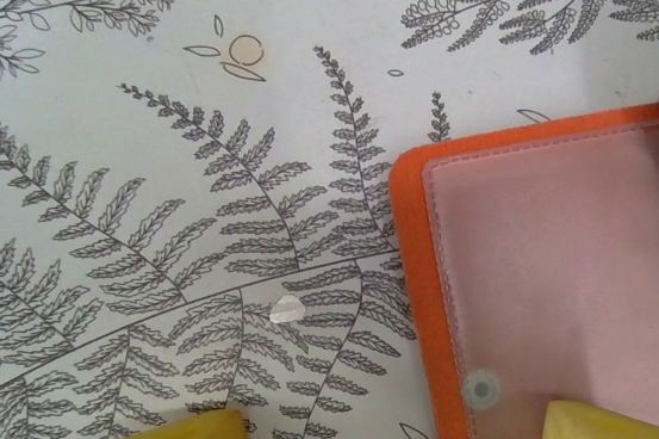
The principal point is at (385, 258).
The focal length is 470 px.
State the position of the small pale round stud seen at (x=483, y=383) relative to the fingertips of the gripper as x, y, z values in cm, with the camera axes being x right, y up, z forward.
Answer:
(1.8, 0.8, 0.2)
